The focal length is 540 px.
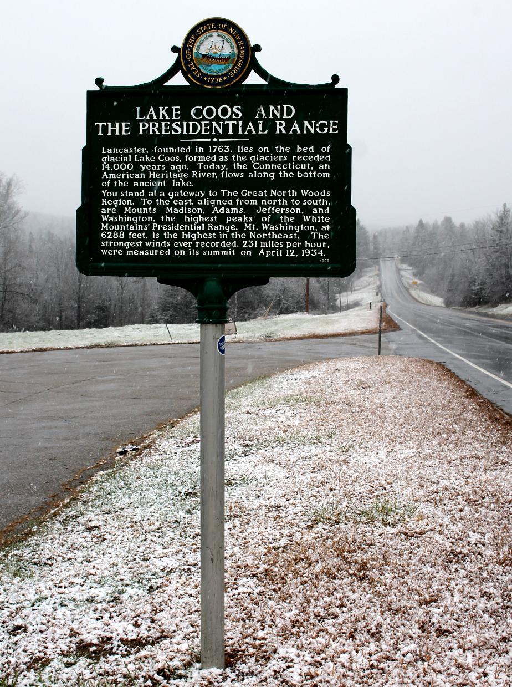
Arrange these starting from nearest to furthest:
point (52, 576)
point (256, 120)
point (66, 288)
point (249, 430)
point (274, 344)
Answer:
point (256, 120)
point (52, 576)
point (249, 430)
point (274, 344)
point (66, 288)

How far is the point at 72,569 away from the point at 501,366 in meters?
13.7

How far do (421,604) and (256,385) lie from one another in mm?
8396

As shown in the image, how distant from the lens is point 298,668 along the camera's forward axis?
9.07 feet

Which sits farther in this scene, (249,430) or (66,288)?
(66,288)

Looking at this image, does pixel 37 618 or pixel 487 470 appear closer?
pixel 37 618

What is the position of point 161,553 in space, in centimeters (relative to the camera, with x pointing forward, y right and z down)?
(407, -71, 157)

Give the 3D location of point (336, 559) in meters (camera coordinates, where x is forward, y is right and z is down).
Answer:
(3.83, 0.56, 1.52)

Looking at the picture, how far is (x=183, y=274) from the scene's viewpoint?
286 centimetres

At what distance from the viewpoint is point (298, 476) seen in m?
5.55

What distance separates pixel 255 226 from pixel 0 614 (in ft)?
9.14

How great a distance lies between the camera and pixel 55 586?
12.0ft

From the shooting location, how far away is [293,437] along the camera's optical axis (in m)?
6.98

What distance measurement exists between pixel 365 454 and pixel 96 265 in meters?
4.20

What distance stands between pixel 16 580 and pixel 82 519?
3.41 feet

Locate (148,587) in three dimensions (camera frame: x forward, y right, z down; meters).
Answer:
(3.61, -0.71, 1.62)

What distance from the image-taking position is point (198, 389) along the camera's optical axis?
12.3m

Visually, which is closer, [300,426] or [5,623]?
[5,623]

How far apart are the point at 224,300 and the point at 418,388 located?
8.28 meters

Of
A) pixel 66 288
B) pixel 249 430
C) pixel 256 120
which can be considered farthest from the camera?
pixel 66 288

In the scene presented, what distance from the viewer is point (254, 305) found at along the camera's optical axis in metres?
64.6

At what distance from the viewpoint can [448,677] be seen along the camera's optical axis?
8.77 ft

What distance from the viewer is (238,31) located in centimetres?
275
